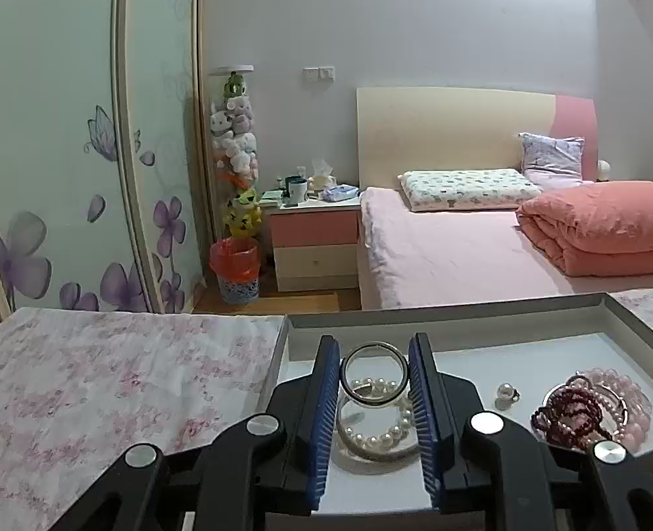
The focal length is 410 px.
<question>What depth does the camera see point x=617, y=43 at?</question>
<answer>about 1822 mm</answer>
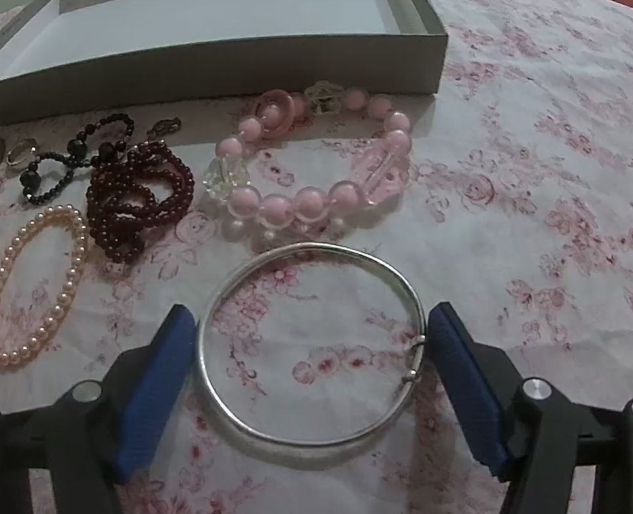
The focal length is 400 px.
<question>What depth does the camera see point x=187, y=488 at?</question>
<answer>about 99 mm</answer>
